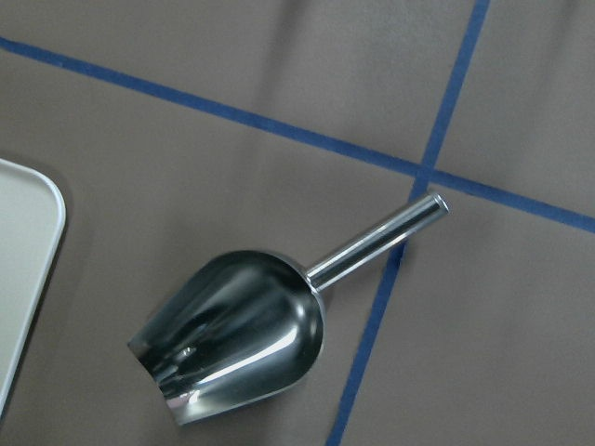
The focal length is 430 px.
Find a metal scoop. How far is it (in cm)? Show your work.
Pixel: (238, 334)
Endpoints: (157, 382), (443, 201)
Apparent span = √((443 − 157)² + (382 − 201)²) = 338 px
True span ≈ 23.0 cm
Depth = focal length × true span / apparent span = 430 × 23.0 / 338 = 29.3 cm
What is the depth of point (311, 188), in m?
0.314
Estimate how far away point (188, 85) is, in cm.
32.1
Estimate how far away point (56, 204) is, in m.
0.323
